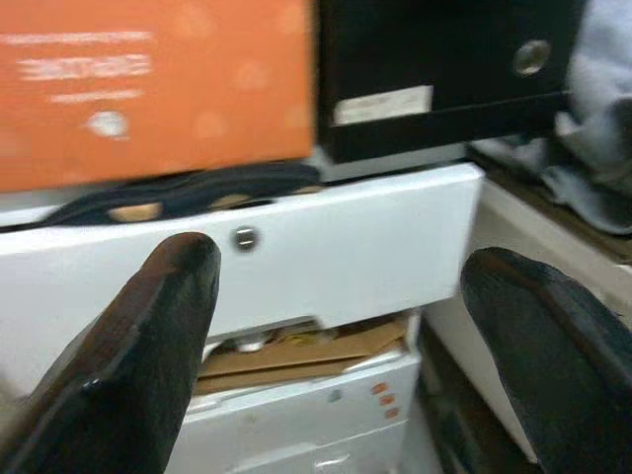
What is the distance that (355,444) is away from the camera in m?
0.62

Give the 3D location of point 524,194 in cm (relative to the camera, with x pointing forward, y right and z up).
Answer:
(35.9, 18.7, 3.8)

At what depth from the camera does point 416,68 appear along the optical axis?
28.7cm

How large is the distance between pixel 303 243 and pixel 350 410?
0.33m

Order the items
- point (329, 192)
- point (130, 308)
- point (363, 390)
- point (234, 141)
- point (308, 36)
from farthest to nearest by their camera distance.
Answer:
point (363, 390) > point (329, 192) > point (234, 141) > point (308, 36) > point (130, 308)

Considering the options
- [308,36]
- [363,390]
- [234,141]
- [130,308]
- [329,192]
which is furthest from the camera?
[363,390]

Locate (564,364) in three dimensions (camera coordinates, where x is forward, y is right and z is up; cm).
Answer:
(6.5, 4.0, -2.1)

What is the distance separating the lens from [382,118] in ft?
1.00

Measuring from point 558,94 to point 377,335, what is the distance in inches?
12.50

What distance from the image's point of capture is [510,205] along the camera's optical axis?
0.36 meters

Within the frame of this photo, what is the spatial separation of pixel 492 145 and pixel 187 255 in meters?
0.36

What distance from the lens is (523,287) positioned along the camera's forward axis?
0.08 metres

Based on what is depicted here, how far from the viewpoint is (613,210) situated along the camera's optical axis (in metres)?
0.30

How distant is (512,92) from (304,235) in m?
0.20

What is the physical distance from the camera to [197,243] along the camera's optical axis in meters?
0.09

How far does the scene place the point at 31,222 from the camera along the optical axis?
295 millimetres

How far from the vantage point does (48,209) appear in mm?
297

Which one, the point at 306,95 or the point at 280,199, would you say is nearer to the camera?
the point at 306,95

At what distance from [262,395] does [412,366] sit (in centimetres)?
20.7

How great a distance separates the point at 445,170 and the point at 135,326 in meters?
0.34

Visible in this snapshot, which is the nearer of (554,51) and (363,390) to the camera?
(554,51)

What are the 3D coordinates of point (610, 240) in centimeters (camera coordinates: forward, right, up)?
(29.8, 22.0, -0.3)

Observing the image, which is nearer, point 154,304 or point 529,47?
point 154,304
